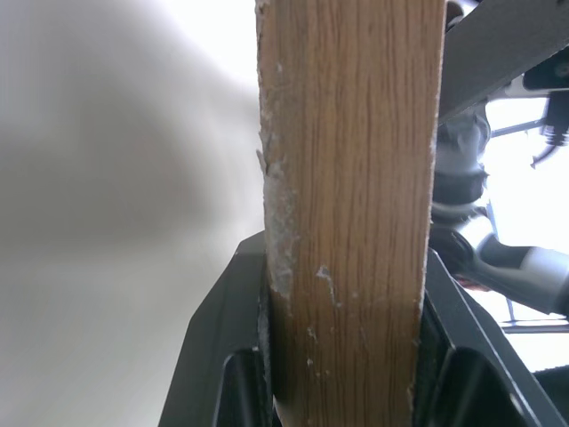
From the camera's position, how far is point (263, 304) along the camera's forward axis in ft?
0.20

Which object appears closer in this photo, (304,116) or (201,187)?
(304,116)

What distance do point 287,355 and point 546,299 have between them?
347 millimetres

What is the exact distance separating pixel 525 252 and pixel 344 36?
0.36 m

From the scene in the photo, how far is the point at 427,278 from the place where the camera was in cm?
6.7

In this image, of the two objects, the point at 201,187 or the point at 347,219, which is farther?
the point at 201,187

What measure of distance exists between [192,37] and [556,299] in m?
0.36

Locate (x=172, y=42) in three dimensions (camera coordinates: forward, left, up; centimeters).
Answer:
(15.7, 5.1, 7.8)

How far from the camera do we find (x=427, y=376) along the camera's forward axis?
59 mm

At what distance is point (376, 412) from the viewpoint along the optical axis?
0.206 feet

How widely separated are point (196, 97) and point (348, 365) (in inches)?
5.92

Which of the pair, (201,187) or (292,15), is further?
(201,187)

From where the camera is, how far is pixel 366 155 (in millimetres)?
55

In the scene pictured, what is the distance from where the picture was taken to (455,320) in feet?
0.19

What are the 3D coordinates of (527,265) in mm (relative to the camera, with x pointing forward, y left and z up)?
(320, -225, -47)

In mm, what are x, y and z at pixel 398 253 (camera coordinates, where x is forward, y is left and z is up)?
(57, -19, -6)

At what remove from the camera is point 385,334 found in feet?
0.20

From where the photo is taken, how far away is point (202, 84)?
6.94 inches

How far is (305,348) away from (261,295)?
0.01m

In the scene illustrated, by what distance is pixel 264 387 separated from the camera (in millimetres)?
56
